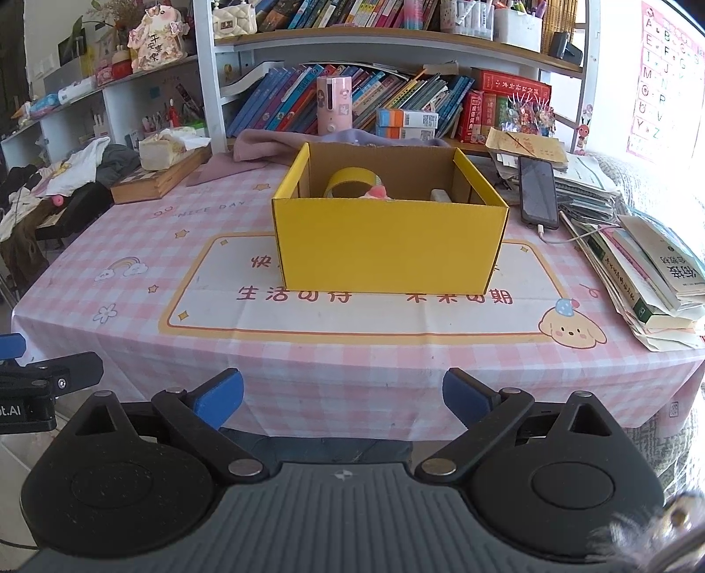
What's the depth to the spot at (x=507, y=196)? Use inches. That's 21.8 in.
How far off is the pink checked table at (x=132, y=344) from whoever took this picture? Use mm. I'd estimate 326 mm.
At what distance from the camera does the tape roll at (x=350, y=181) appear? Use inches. That's 17.0 in.
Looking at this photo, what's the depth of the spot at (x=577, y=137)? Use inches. Roughly 23.8 in.
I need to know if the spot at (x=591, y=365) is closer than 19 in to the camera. Yes
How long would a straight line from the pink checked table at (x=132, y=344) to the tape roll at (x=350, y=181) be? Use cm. Best guess: 35.0 cm.
